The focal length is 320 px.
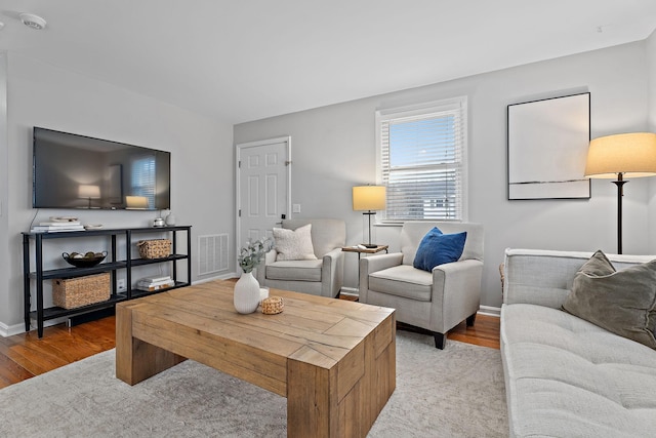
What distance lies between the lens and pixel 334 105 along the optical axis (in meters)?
3.98

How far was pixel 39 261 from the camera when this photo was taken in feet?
8.39

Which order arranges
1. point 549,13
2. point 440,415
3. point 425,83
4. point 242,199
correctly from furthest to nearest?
1. point 242,199
2. point 425,83
3. point 549,13
4. point 440,415

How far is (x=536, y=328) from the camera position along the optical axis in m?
1.48

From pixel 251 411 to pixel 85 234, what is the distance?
7.63 ft

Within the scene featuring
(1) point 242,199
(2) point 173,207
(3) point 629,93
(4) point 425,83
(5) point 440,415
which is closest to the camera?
(5) point 440,415

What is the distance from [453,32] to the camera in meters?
2.42

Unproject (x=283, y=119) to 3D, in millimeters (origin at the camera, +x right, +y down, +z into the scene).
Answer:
(-615, -1371, 4410)

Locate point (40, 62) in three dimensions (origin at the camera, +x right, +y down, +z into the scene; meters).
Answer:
(-2.55, -1.39, 2.84)

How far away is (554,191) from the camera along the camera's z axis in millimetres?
2830

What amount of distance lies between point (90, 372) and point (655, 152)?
3926mm

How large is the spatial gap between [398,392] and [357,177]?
254cm

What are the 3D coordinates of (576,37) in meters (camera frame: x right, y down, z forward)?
(1.94, -1.41, 2.49)

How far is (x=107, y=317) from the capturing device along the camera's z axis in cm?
308

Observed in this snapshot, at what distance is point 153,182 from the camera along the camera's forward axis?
3.70 metres

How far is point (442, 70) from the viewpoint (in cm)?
306

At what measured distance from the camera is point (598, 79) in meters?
2.69

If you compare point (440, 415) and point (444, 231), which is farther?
point (444, 231)

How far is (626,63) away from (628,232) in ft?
4.51

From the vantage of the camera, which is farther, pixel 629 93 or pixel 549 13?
pixel 629 93

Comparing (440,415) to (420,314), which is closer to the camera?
(440,415)

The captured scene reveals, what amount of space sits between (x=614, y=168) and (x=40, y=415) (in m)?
3.68

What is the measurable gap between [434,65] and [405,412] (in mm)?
2810
